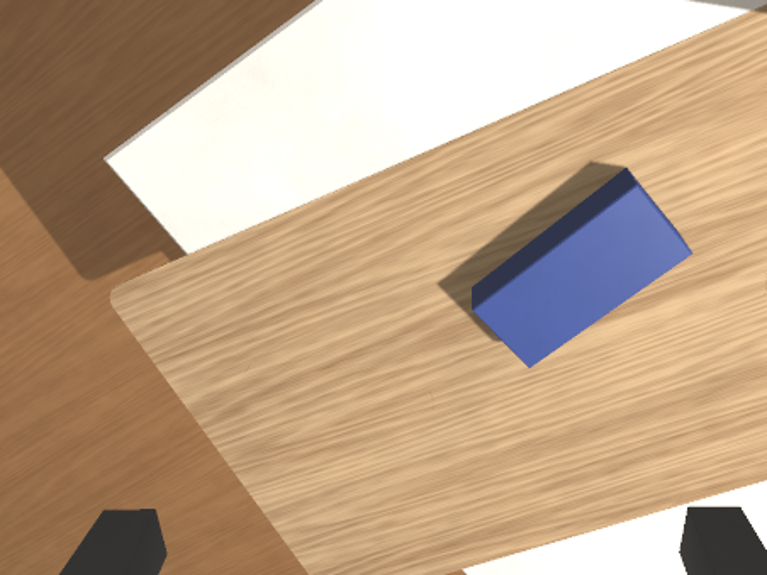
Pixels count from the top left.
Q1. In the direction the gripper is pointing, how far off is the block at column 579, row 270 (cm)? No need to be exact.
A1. approx. 21 cm

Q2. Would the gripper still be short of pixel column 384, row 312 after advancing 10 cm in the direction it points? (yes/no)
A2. yes

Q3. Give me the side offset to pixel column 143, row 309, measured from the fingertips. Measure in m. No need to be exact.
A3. left by 0.16 m

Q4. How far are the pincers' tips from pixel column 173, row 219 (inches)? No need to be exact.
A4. approx. 11 in

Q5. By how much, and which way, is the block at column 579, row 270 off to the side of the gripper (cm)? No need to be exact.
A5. right by 7 cm

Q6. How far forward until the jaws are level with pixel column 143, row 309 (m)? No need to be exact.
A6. approx. 0.24 m

